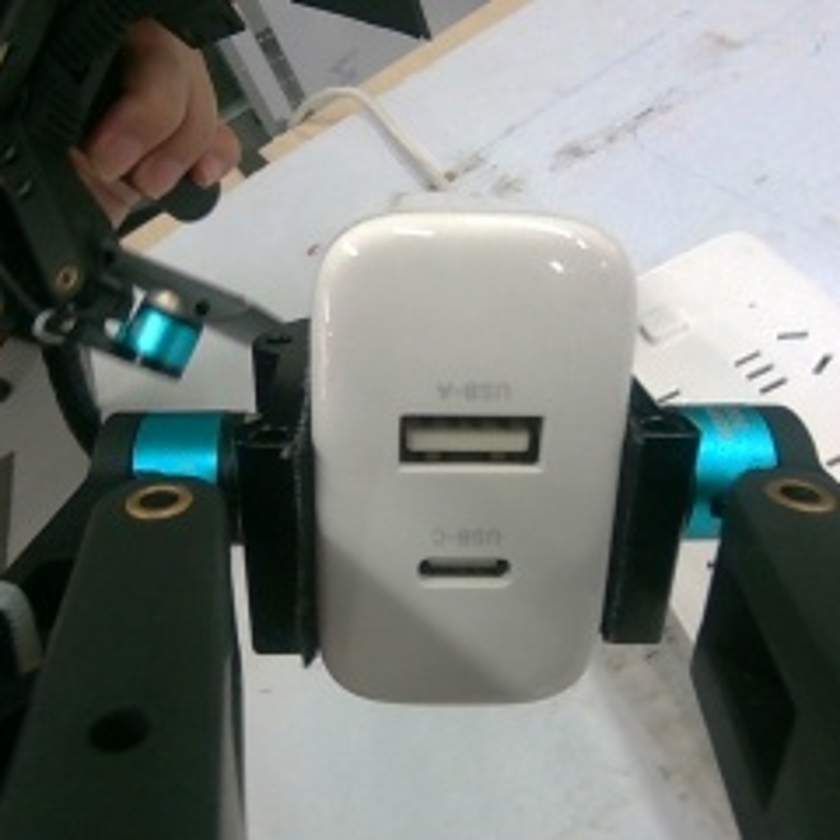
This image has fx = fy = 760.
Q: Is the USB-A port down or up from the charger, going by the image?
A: down
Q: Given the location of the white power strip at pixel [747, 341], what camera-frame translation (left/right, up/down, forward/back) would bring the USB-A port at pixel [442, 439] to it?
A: right 103 mm; up 25 mm; forward 139 mm
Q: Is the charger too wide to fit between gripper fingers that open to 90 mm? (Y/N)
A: N
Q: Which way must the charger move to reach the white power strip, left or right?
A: right
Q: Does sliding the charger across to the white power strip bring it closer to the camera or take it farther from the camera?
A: farther
